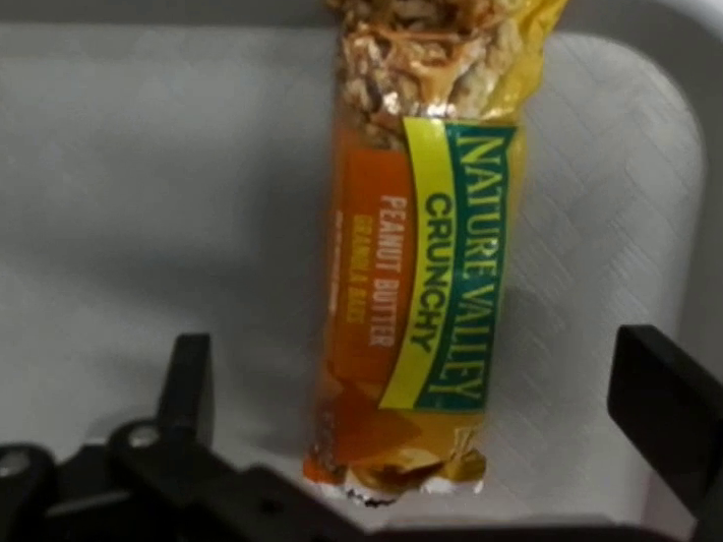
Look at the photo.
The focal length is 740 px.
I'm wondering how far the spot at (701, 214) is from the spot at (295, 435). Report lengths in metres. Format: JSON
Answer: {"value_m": 0.115}
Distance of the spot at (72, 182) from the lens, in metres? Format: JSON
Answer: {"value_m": 0.182}
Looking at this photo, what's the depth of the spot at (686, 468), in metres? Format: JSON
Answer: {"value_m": 0.137}
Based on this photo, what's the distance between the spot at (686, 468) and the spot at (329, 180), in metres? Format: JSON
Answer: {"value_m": 0.097}
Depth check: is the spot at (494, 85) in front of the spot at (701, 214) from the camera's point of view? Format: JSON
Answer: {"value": true}
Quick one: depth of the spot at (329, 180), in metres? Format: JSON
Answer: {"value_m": 0.183}
